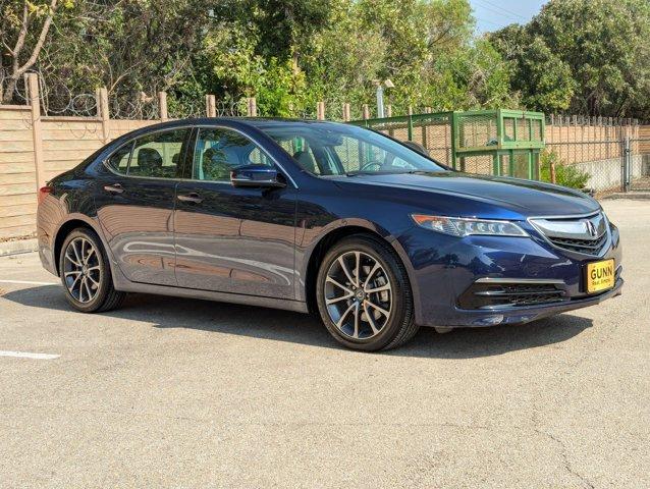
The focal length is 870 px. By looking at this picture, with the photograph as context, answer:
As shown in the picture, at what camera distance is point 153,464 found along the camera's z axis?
382 cm

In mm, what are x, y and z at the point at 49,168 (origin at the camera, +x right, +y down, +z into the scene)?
(-4430, -1220, 14016)

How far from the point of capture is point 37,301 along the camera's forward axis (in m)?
8.20

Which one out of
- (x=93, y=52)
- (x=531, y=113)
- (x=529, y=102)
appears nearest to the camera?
(x=531, y=113)

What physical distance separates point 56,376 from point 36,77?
9460 mm

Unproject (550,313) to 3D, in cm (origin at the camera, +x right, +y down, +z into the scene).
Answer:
(137, 42, 531)

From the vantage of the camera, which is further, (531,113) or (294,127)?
(531,113)

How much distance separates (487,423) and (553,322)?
7.57 feet

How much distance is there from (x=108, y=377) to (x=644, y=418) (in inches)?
121

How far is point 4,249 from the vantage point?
12.9 m

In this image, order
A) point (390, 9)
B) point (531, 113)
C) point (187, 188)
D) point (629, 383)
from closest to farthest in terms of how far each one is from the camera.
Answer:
1. point (629, 383)
2. point (187, 188)
3. point (531, 113)
4. point (390, 9)

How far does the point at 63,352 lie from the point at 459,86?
1586 inches

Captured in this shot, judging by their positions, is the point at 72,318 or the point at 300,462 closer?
the point at 300,462

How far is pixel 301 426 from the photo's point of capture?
4.25 metres

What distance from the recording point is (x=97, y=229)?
7223mm

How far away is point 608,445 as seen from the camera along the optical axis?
3.82m

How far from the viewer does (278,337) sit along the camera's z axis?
6227mm

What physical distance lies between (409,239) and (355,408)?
126 cm

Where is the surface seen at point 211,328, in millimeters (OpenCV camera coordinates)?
(-864, 639, 6629)

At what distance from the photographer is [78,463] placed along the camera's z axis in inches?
153

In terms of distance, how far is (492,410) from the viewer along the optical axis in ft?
14.3

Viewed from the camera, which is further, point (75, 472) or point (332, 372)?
point (332, 372)

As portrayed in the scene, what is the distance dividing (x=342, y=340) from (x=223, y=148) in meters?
1.84
